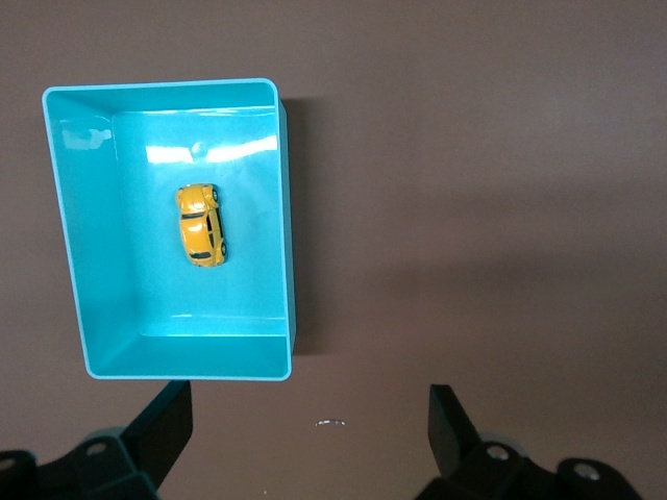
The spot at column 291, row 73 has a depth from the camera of 48 cm.
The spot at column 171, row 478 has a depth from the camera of 61 cm.
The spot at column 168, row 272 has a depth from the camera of 54 cm.
